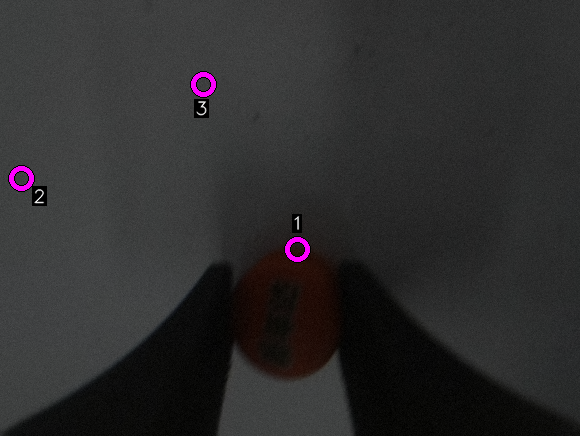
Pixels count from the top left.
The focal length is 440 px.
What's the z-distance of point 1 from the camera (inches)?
4.7 in.
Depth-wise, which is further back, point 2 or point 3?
Point 2.
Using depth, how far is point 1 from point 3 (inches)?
2.0 in.
